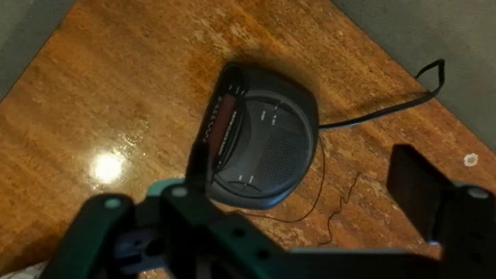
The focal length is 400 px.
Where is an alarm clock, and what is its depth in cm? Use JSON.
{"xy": [259, 127], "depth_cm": 35.7}
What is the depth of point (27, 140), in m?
0.399
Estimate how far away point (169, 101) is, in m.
0.397
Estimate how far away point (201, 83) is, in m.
0.394
